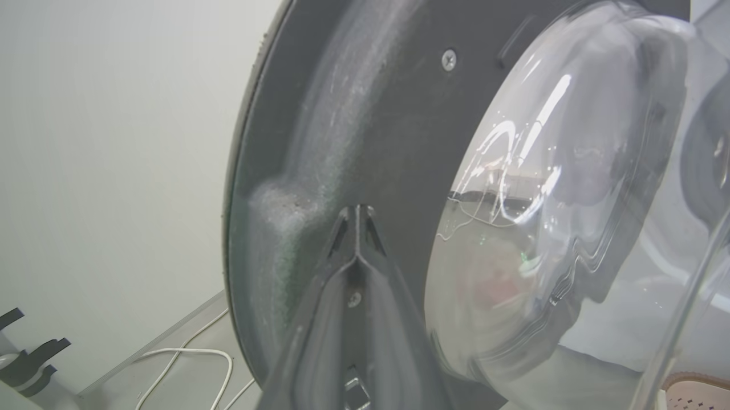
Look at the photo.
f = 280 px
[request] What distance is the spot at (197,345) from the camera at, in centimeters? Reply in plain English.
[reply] The depth of the spot at (197,345) is 87.9 cm.
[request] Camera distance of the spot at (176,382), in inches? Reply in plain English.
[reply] The depth of the spot at (176,382) is 30.1 in.
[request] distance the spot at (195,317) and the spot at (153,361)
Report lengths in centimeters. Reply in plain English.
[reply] Going straight from the spot at (195,317) to the spot at (153,361) covers 17.0 cm.
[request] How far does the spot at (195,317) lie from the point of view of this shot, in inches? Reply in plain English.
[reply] The spot at (195,317) sits 38.3 in from the camera.
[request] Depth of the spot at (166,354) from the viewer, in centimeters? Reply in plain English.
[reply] Seen from the camera, the spot at (166,354) lies at a depth of 86.4 cm.
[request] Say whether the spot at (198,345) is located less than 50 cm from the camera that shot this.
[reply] no
